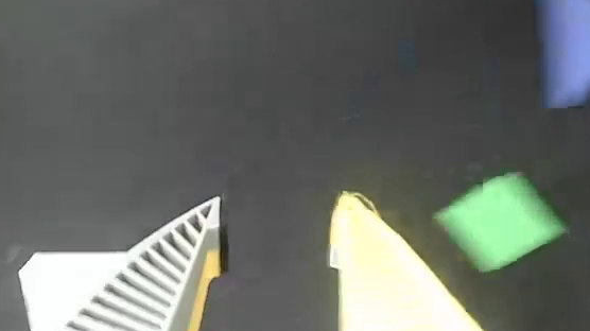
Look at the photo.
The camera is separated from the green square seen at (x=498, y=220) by 0.237 metres.
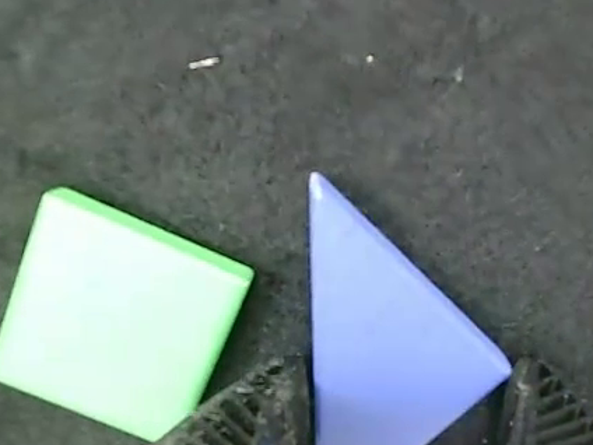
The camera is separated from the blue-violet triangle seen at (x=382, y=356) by 0.111 metres.
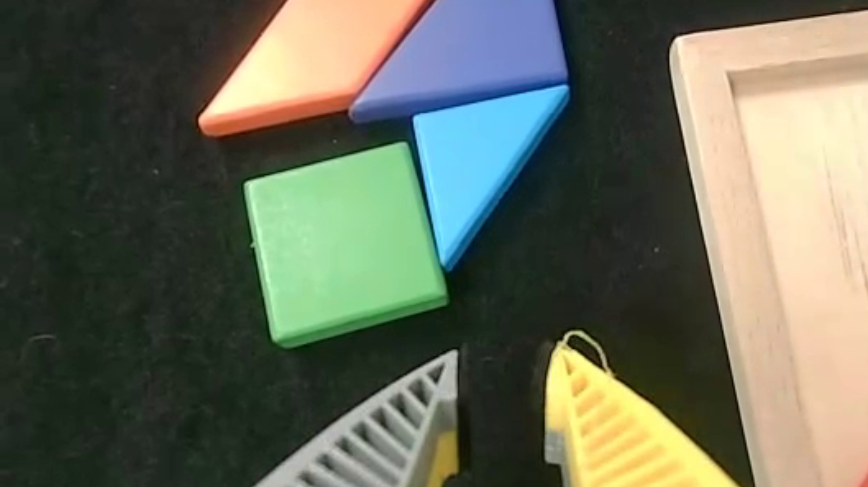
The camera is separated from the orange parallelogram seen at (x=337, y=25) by 0.159 metres.
